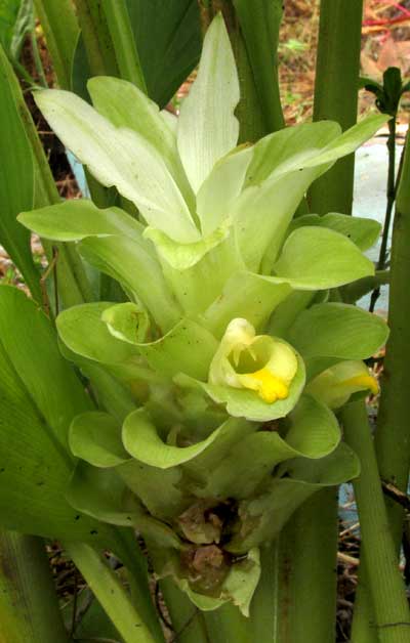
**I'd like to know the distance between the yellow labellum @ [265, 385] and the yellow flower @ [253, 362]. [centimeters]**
2.8 centimeters

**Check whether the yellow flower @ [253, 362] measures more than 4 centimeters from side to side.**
no

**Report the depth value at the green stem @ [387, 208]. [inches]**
23.1 inches

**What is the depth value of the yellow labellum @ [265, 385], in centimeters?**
35.9 centimeters

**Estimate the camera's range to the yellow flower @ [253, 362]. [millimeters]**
387 millimeters

